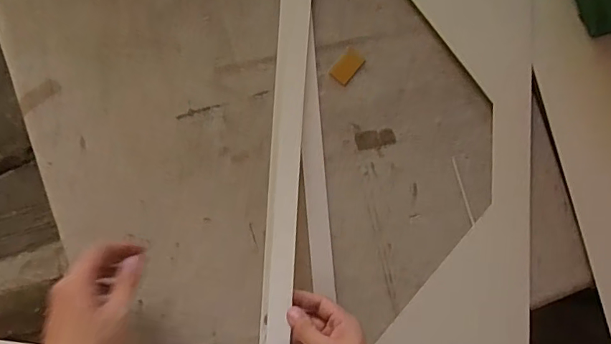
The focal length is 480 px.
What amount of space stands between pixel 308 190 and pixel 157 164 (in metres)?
0.176

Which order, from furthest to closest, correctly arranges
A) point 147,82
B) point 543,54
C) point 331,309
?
point 543,54 > point 147,82 > point 331,309

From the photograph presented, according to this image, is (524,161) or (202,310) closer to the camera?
(202,310)

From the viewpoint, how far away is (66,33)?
546mm

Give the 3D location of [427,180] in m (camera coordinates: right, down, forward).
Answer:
(0.148, 0.011, 0.581)

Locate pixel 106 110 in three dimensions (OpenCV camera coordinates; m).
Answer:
(-0.226, -0.070, 0.542)

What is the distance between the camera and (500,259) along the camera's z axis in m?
0.589

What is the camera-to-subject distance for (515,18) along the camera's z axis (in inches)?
24.31

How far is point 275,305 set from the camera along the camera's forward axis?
505 millimetres

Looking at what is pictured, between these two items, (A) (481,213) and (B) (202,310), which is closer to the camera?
(B) (202,310)

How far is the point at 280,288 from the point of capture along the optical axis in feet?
1.674

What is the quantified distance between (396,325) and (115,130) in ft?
1.381

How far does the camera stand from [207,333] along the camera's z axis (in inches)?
21.02

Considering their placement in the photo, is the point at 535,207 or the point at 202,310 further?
the point at 535,207

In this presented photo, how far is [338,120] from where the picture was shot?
1.891 ft

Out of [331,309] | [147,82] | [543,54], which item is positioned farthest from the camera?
[543,54]

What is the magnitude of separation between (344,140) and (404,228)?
0.128 metres

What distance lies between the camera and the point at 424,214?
0.579 m

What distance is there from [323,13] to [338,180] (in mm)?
206

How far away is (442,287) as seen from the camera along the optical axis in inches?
23.70

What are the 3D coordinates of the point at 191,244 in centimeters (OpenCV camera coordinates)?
(-12.9, 8.2, 54.1)

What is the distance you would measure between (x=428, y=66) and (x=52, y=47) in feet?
1.460

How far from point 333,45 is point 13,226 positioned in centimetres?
105.5
